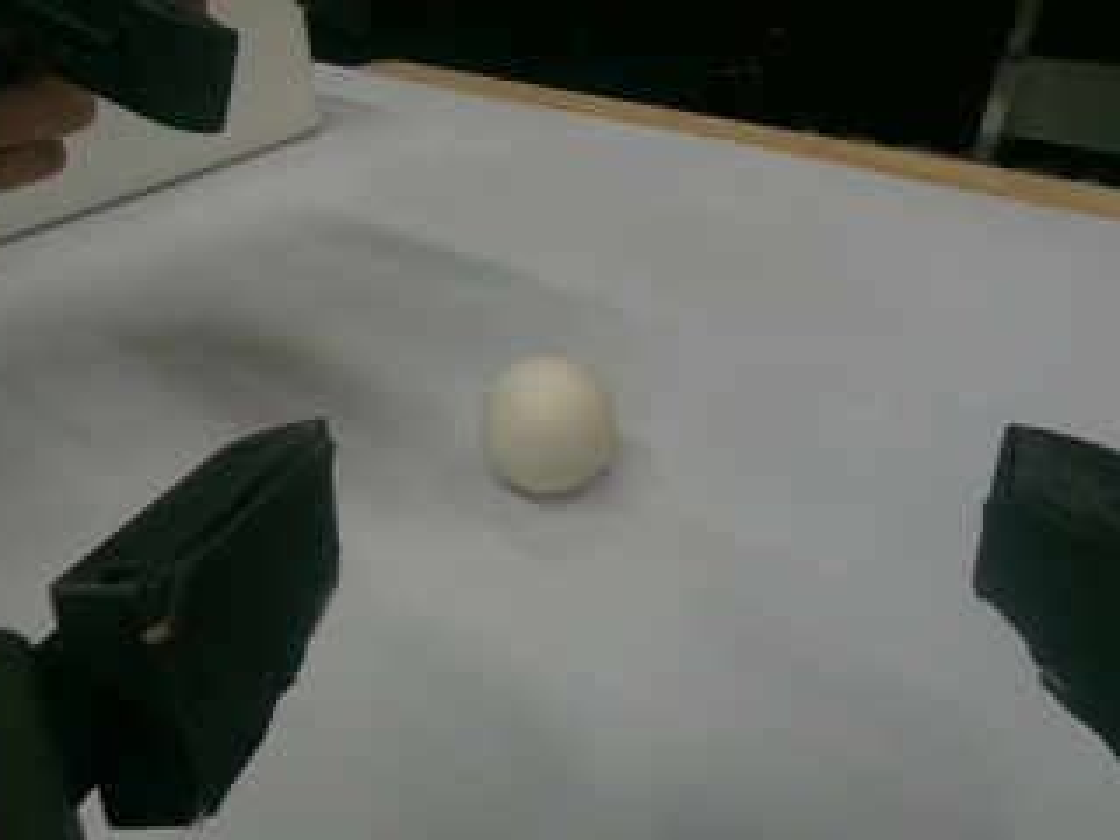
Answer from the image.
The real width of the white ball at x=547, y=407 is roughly 3.8 centimetres.
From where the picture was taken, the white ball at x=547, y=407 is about 20.4 centimetres away.
